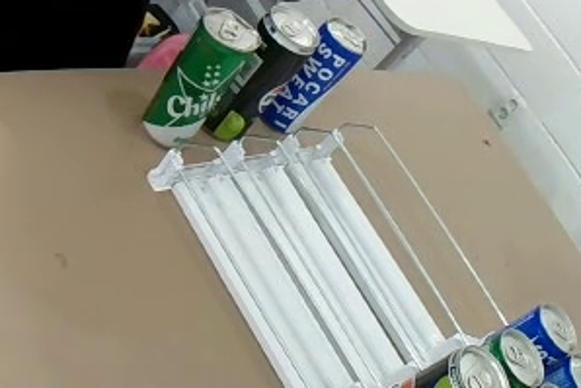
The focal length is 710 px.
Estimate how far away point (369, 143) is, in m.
0.836
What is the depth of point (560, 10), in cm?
192.6
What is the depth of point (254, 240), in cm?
62.4
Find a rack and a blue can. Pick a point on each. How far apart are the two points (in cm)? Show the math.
Rack: pixel (344, 326), depth ≈ 63.6 cm
Blue can: pixel (546, 322), depth ≈ 59.8 cm
Difference across the image ≈ 17.7 cm
Depth difference = 63.6 - 59.8 = 3.8 cm
Total distance = √(difference across the image² + depth difference²) = √(17.7² + 3.8²) = 18.1 cm
